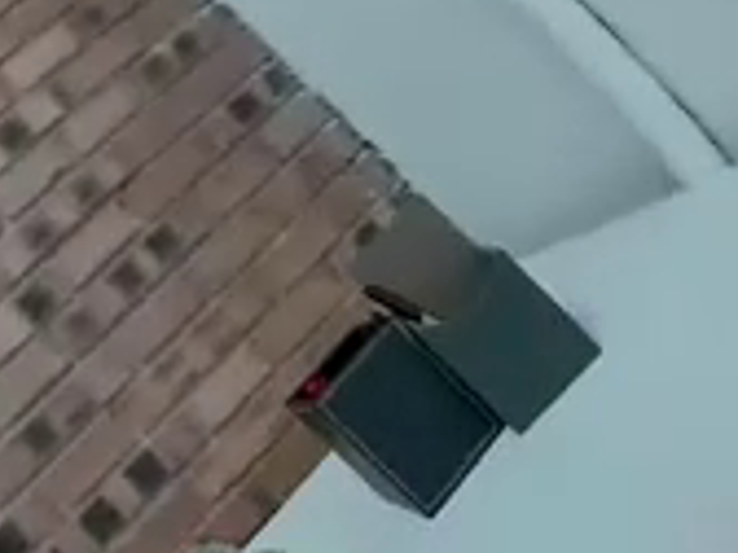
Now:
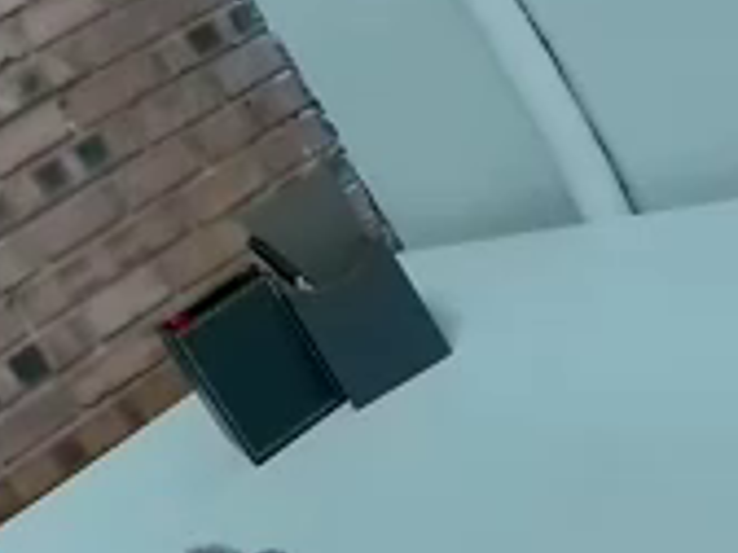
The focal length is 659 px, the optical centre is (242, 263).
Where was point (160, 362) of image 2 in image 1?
[280, 439]
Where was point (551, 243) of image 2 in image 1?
[661, 217]
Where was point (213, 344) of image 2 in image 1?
[355, 402]
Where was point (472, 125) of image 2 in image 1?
[541, 123]
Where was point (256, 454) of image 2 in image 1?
[427, 506]
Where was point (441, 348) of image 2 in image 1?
[590, 351]
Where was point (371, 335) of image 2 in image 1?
[514, 355]
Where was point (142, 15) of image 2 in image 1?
[180, 99]
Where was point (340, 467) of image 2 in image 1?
[527, 497]
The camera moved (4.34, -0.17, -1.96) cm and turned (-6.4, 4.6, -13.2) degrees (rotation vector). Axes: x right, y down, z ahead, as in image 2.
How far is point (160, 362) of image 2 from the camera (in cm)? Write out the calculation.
In image 1: (280, 439)
Lens distortion: small
With the camera's turn undone = (280, 439) rotated by (6.4, -4.6, 13.2) degrees = (195, 361)
Parallax in x = 195 - 160 = 35 px
Pixels from centre = 195 - 242 = -47 px
Depth = (focal length * move right - pixels from centre * move ahead) / parallax = (659 * 4.34 - (-47) * (-1.96)) / 35 = (2860.06 - 92.12) / 35 = 2767.94 / 35 = 79.1 cm
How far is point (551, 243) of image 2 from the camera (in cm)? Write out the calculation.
In image 1: (661, 217)
Lens distortion: too large to triangulate
Estimated depth ~ 51.8 cm
